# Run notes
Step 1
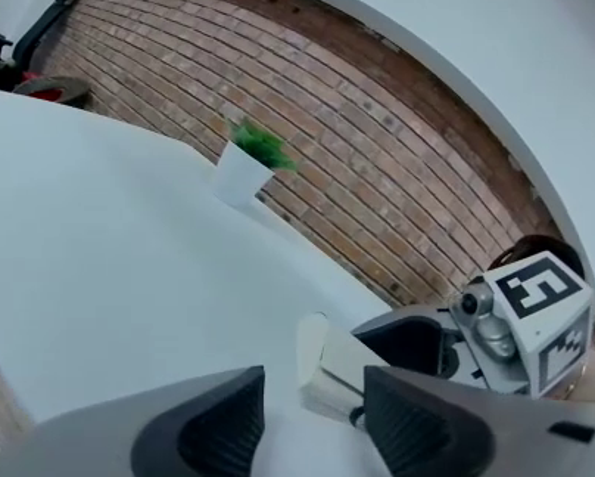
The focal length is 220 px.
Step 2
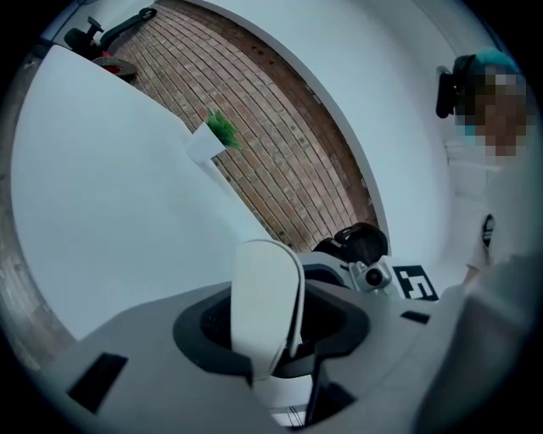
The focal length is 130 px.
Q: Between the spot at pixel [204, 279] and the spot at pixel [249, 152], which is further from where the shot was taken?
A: the spot at pixel [249, 152]
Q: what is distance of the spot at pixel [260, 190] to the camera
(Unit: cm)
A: 73.2 cm
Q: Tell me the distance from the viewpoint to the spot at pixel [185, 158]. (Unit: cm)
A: 29.5 cm
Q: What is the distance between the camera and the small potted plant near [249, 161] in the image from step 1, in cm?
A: 38.5 cm
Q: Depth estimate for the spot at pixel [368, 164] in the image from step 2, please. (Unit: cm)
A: 61.2 cm
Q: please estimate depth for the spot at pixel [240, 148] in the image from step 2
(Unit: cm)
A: 65.4 cm
